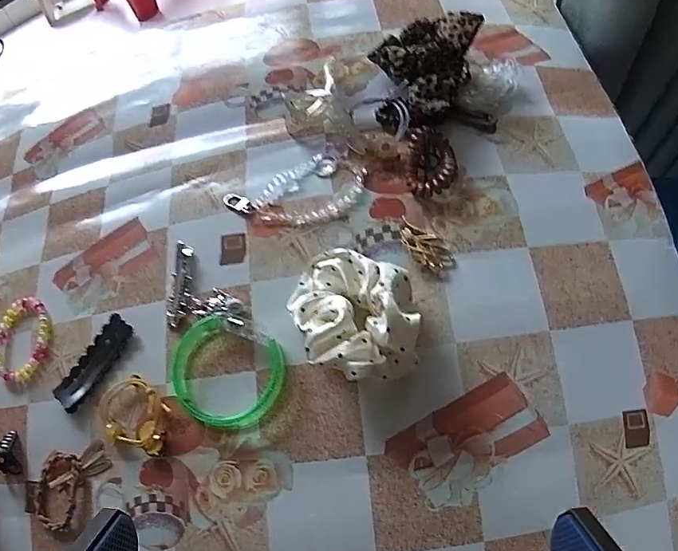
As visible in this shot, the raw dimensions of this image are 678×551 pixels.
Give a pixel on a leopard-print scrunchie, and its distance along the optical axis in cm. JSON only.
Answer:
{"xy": [427, 58], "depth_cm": 37.1}

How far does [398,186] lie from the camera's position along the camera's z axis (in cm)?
36.7

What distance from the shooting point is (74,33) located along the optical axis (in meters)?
1.546

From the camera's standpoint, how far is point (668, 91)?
45.0cm

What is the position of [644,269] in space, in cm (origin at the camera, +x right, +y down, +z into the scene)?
(22.8, -1.5, 31.9)

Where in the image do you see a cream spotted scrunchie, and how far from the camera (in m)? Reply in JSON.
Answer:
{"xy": [356, 321], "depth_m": 0.300}

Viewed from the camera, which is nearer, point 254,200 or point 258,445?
point 258,445

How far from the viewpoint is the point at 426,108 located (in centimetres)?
35.5

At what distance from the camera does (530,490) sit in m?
0.266

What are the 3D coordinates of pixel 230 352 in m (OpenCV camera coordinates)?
(-0.074, 0.051, 0.327)

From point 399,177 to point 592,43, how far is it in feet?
0.932

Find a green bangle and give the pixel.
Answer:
[228,381]

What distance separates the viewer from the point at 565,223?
0.341 meters

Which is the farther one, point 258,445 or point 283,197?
point 283,197

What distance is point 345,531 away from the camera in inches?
10.55

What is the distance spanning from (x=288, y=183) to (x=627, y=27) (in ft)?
1.213

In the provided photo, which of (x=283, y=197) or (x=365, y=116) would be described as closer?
(x=283, y=197)

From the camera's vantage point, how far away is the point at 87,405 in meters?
0.322

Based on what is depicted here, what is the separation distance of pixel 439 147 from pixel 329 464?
0.245m

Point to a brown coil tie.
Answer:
(431, 162)

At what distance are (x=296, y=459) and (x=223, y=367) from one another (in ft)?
0.264
